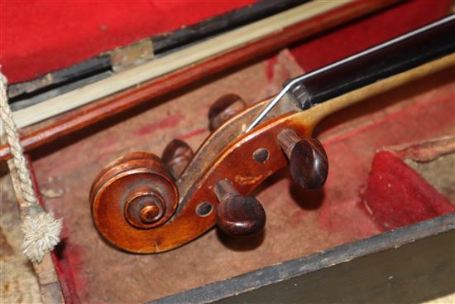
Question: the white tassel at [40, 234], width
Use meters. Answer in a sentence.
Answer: The physical width of the white tassel at [40, 234] comes out to 0.018 m.

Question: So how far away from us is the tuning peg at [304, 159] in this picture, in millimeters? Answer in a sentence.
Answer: The z-distance from the camera to the tuning peg at [304, 159] is 501 mm.

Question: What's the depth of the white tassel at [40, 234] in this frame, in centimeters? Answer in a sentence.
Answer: The white tassel at [40, 234] sits 51.1 cm from the camera.

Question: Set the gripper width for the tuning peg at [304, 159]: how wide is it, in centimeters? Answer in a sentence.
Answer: The breadth of the tuning peg at [304, 159] is about 1.8 cm.

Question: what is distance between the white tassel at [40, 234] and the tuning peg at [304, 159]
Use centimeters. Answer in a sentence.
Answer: The vector from the white tassel at [40, 234] to the tuning peg at [304, 159] has a length of 12.6 cm.

